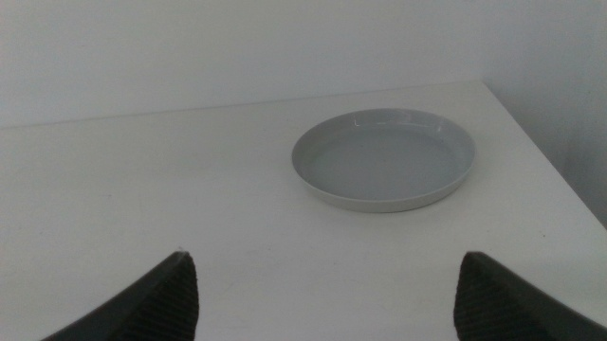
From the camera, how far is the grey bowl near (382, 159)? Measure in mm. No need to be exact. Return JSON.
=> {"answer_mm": 454}
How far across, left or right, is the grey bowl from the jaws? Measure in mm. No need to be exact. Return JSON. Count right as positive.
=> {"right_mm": 75}
